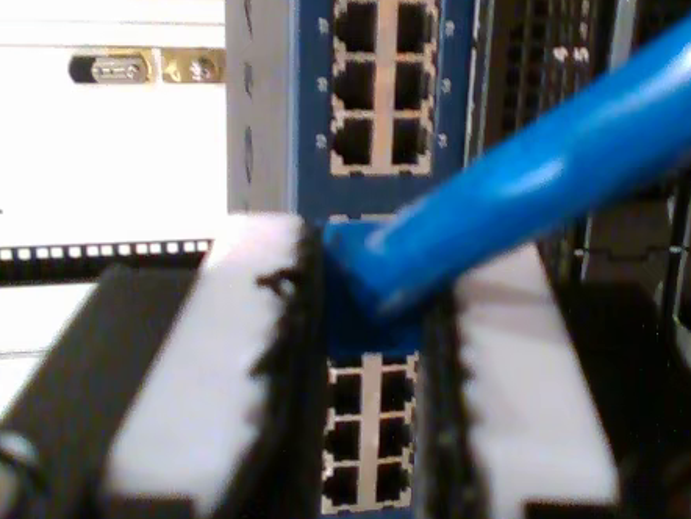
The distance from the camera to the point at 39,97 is 2.52 m.
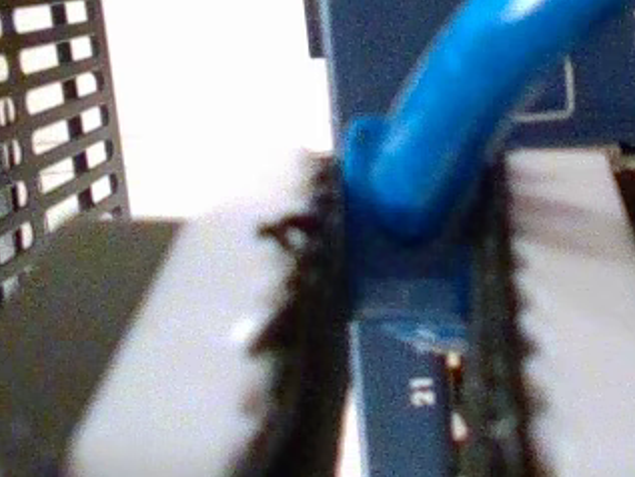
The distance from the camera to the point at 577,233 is 0.09 m.
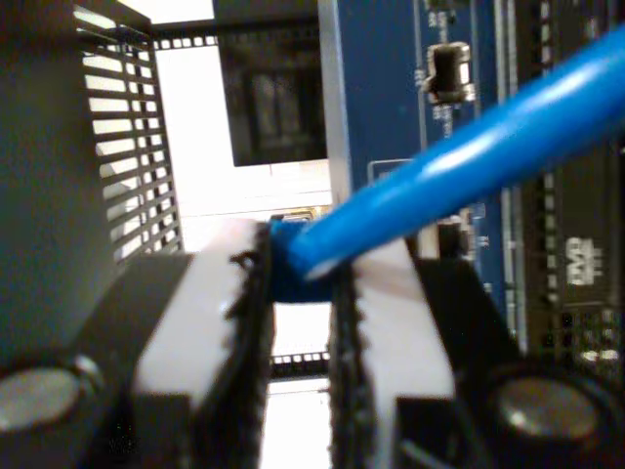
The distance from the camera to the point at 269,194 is 2.58 m.
